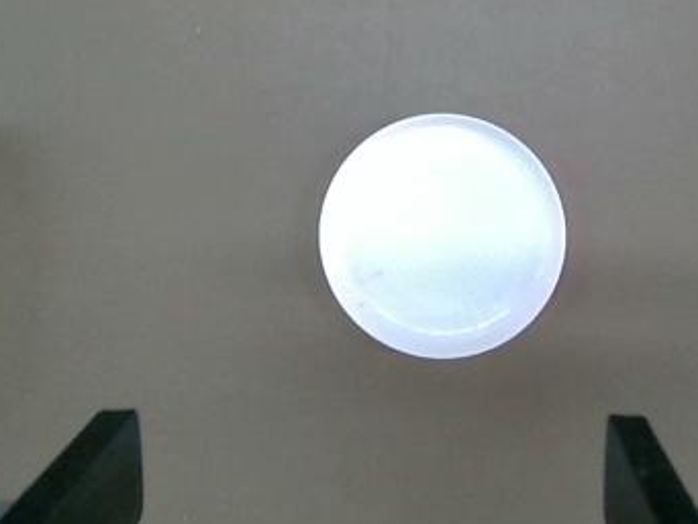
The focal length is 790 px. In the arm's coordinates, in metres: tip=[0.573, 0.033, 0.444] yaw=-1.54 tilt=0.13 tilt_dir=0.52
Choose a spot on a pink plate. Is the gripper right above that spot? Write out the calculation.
Pink plate: at (441, 235)
Where the gripper would land: (449, 222)
Gap right in the picture ≈ -0.005 m
Gap up in the picture ≈ -0.011 m
Picture right, in the arm's axes = (cos(yaw), sin(yaw)) = (cos(-1.54), sin(-1.54)) = (0.031, -1.000)
Picture up, in the arm's axes = (-sin(yaw), cos(yaw)) = (1.000, 0.031)
Move = gap right · picture right + gap up · picture up = -0.005 · (0.031, -1.000) + (-0.011) · (1.000, 0.031) = (-0.011, 0.005) m
Target = tip + move = (0.573, 0.033) + (-0.011, 0.005) = (0.562, 0.038) m
Length of the move = √((-0.011)² + 0.005²) = 0.012 m
Lined up (within 0.02 m)? 0.012 < 0.02, so yes
